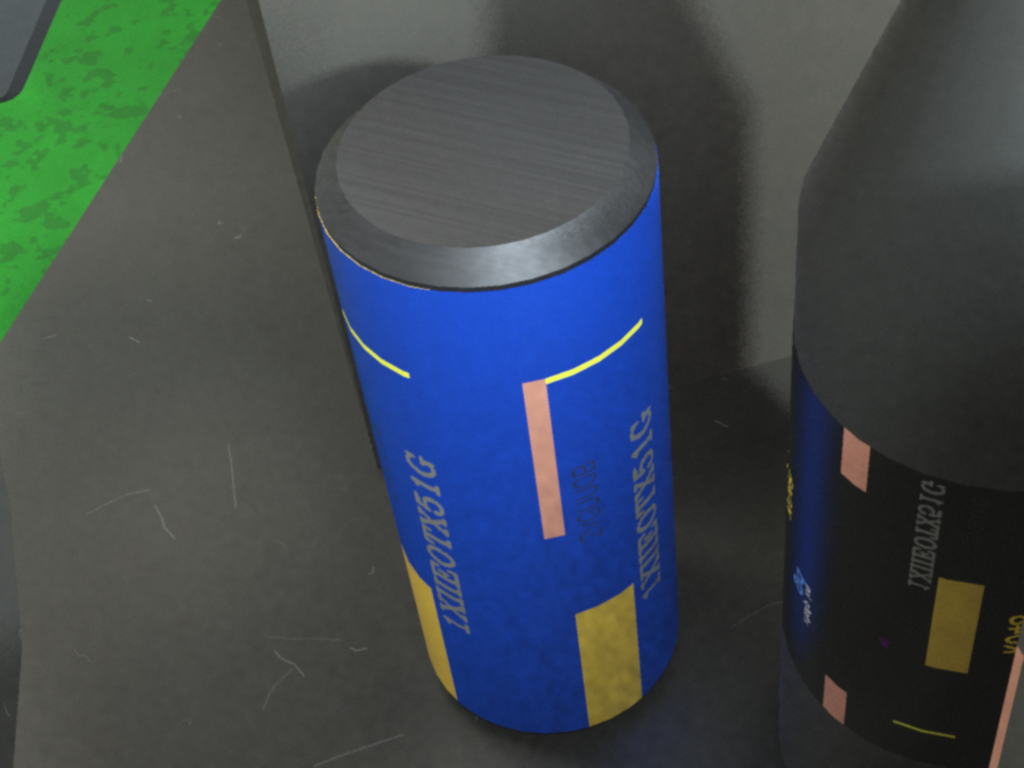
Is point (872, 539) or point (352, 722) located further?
point (352, 722)

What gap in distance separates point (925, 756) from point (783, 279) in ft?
0.43

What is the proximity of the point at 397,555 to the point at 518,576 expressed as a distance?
84 millimetres

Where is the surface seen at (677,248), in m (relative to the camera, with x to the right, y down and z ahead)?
(0.036, -0.030, 0.360)

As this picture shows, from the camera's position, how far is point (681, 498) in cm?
37.1

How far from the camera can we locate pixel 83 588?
0.37 m

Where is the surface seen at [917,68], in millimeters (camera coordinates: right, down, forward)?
(49, -38, 198)

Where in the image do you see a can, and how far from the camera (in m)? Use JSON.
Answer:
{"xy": [515, 377], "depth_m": 0.250}

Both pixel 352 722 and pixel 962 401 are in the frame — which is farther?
pixel 352 722

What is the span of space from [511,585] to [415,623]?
0.07 meters

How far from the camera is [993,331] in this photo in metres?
0.20

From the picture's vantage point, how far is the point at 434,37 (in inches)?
11.97

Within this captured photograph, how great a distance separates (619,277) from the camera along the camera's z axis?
0.25 m

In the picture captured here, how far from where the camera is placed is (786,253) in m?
0.37

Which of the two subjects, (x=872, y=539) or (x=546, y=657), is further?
(x=546, y=657)

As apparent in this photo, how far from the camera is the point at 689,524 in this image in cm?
36.5

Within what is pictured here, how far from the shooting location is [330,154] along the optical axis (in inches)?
10.06

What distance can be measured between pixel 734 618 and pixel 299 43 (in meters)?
0.15
